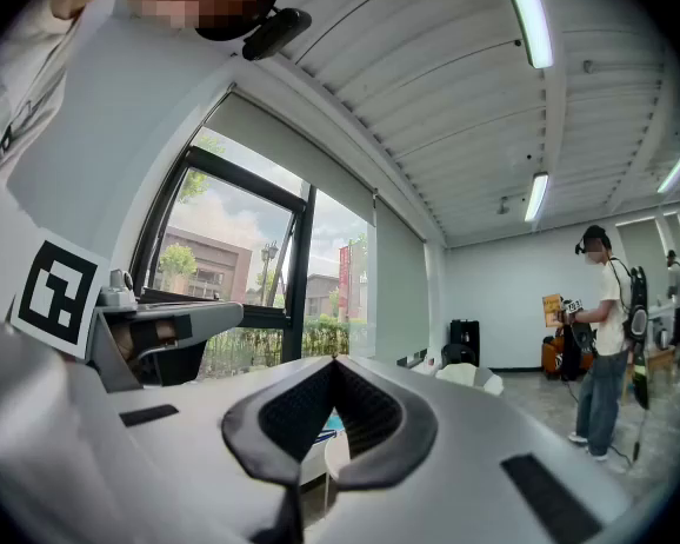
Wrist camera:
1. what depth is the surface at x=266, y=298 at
The depth is 1.03 m.
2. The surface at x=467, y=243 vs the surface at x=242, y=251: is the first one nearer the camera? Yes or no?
No.
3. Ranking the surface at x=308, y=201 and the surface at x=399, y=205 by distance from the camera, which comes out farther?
The surface at x=399, y=205.
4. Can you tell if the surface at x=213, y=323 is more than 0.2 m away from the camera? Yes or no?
No.
